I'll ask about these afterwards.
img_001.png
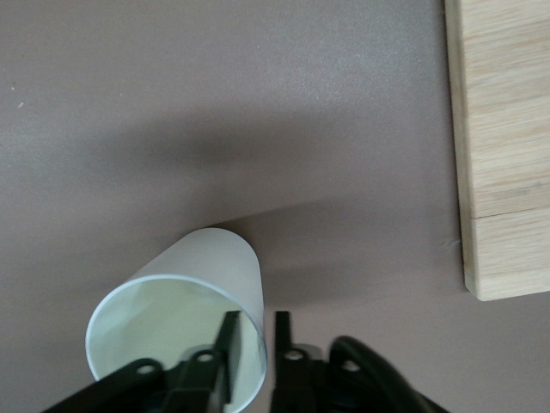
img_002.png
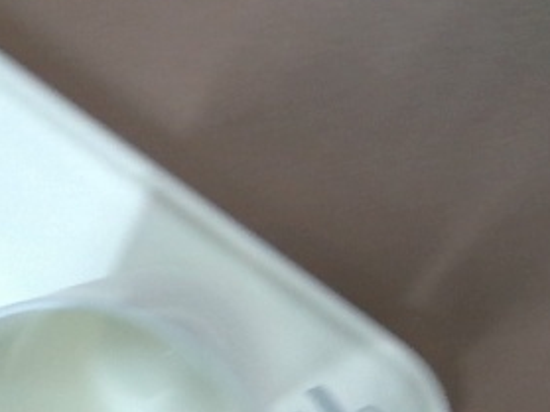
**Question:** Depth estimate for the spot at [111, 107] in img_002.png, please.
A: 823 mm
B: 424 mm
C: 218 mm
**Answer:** C: 218 mm

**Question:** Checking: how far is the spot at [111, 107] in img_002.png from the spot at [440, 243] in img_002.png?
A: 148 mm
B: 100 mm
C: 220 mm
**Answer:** B: 100 mm

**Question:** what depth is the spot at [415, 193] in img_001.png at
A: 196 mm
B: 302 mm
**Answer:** A: 196 mm

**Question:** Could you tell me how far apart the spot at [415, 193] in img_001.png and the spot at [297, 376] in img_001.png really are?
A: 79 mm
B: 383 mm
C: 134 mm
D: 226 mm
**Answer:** C: 134 mm

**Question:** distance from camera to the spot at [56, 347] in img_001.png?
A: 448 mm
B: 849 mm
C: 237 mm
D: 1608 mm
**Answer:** C: 237 mm

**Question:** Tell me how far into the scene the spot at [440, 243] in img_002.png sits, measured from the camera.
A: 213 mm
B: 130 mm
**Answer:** A: 213 mm

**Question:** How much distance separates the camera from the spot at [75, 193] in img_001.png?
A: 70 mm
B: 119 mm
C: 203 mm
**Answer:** C: 203 mm

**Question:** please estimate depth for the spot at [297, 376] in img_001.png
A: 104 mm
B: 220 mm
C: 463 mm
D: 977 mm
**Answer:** A: 104 mm

